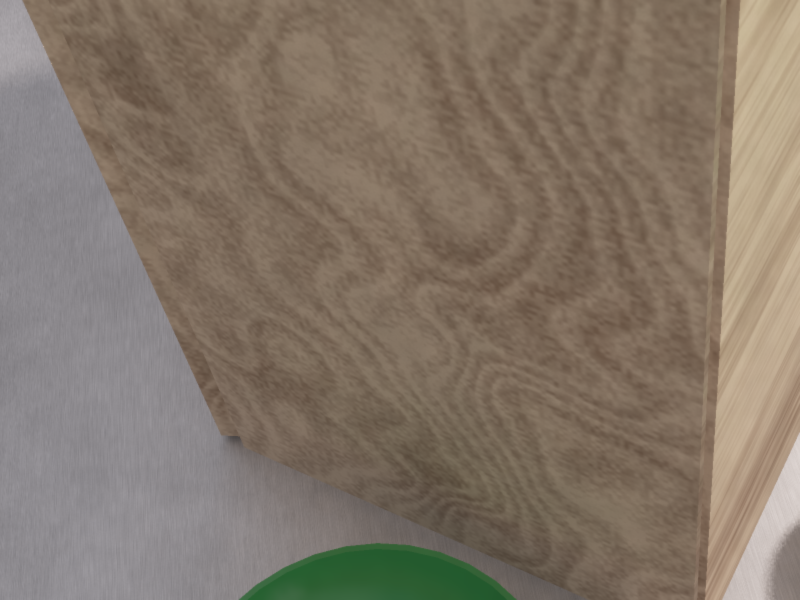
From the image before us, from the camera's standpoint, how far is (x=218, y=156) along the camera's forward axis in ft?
1.68

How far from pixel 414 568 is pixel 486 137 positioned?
10.76 inches

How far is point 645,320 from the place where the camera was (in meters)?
0.45

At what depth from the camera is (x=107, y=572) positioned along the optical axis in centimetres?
68.8

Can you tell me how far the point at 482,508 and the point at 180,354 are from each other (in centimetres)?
22.2

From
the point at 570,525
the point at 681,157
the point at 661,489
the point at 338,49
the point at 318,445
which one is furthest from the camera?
the point at 318,445

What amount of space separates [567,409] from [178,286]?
193mm

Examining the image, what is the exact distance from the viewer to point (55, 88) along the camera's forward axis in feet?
3.02

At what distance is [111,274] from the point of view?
0.81 meters

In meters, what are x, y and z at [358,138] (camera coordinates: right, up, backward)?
(-0.014, 0.053, -0.455)

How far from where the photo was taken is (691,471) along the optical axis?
0.51m

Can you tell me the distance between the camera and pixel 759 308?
48.4 centimetres

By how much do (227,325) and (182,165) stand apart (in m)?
0.11

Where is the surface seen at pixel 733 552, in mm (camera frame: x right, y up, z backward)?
(149, -112, -616)

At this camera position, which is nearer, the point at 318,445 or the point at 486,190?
the point at 486,190

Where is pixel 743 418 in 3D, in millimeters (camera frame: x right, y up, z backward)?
(131, -45, -527)

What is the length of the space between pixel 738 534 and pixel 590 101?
0.965ft

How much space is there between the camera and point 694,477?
1.667ft

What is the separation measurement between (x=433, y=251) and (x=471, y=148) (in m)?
0.06

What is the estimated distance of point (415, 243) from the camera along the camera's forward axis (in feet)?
1.59

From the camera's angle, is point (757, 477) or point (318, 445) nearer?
point (757, 477)

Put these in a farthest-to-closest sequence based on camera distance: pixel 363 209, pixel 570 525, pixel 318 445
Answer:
pixel 318 445 > pixel 570 525 > pixel 363 209

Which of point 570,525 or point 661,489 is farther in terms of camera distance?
point 570,525
